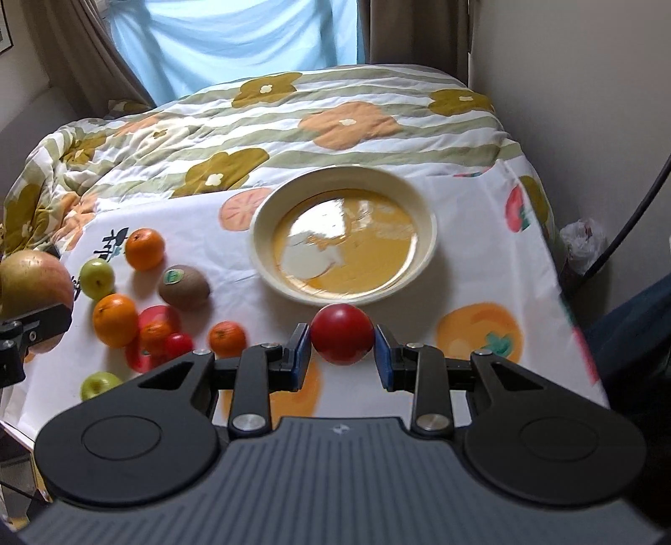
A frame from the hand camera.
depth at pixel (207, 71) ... 133 cm.
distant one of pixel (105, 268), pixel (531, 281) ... Pixel (105, 268).
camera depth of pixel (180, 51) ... 121 cm.
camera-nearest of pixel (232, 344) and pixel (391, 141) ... Pixel (232, 344).
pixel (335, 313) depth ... 13 cm.
